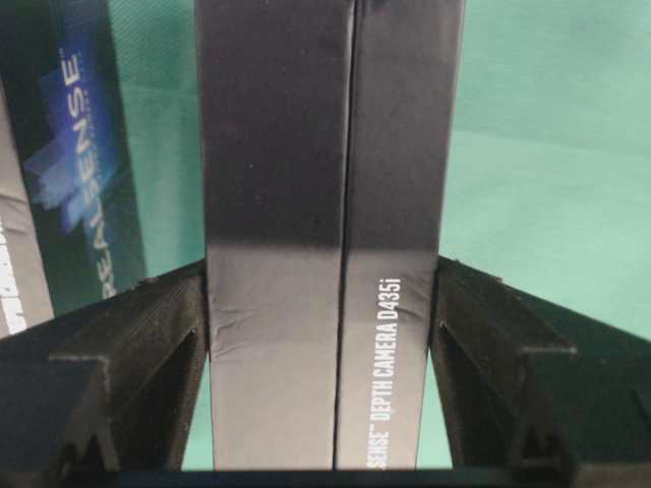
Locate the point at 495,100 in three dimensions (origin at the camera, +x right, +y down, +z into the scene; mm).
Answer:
(63, -56, 242)

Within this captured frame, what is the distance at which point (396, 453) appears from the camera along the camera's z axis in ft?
0.546

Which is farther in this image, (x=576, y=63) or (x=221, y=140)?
(x=576, y=63)

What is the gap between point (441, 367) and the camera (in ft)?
0.468

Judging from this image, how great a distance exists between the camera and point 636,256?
0.875 feet

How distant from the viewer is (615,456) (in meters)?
0.078

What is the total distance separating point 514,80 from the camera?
0.239 meters

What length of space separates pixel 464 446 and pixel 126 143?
17.4 centimetres

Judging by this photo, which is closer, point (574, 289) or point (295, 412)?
point (295, 412)

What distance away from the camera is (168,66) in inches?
9.39

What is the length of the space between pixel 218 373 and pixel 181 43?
0.435 ft

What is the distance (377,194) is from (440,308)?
2.9 centimetres

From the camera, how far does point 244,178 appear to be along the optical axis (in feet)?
0.445

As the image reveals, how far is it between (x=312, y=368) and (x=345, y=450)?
0.027 metres

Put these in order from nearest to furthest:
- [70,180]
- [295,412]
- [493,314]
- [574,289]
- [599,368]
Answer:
[599,368] < [493,314] < [295,412] < [70,180] < [574,289]

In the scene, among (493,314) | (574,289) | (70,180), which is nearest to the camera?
(493,314)

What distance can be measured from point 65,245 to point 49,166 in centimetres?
2.4

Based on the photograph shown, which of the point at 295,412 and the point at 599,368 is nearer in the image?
the point at 599,368

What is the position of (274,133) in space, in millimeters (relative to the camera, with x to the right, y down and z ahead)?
(-10, -24, 132)

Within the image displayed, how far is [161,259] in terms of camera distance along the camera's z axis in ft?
0.891

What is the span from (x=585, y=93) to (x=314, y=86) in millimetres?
150

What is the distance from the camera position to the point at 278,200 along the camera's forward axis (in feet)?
0.452

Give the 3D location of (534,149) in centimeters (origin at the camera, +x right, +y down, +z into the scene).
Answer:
(8.0, -3.9, 24.9)
